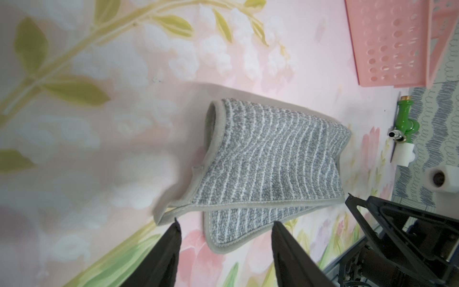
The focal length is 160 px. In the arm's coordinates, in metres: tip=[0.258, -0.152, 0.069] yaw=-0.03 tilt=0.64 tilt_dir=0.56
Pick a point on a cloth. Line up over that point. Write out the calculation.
Cloth: at (266, 176)
Where the gripper would land: (199, 199)
Gap right in the image ~ 0.074 m
Gap up in the image ~ 0.005 m
Image right, in the arm's axes = (cos(yaw), sin(yaw)) = (cos(-0.03), sin(-0.03)) = (1.000, -0.030)
Image up, in the arm's axes = (-sin(yaw), cos(yaw)) = (0.030, 1.000)
Move = gap right * image right + gap up * image up = 0.074 * (1.000, -0.030) + 0.005 * (0.030, 1.000) = (0.074, 0.003) m
Goal = tip + move = (0.258, -0.152) + (0.074, 0.003) = (0.332, -0.149) m
Distance to move = sqrt(0.074**2 + 0.003**2) = 0.074 m
Lined up already (within 0.02 m)? 0.074 >= 0.02, so no
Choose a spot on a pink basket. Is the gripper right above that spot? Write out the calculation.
Pink basket: at (400, 31)
Where the gripper would land: (199, 199)
Gap right in the image ~ 0.278 m
Gap up in the image ~ 0.170 m
Image right, in the arm's axes = (cos(yaw), sin(yaw)) = (cos(-0.03), sin(-0.03)) = (1.000, -0.030)
Image up, in the arm's axes = (-sin(yaw), cos(yaw)) = (0.030, 1.000)
Move = gap right * image right + gap up * image up = 0.278 * (1.000, -0.030) + 0.170 * (0.030, 1.000) = (0.283, 0.162) m
Goal = tip + move = (0.258, -0.152) + (0.283, 0.162) = (0.541, 0.010) m
Distance to move = sqrt(0.283**2 + 0.162**2) = 0.326 m
Lined up (within 0.02 m)? 0.326 >= 0.02, so no
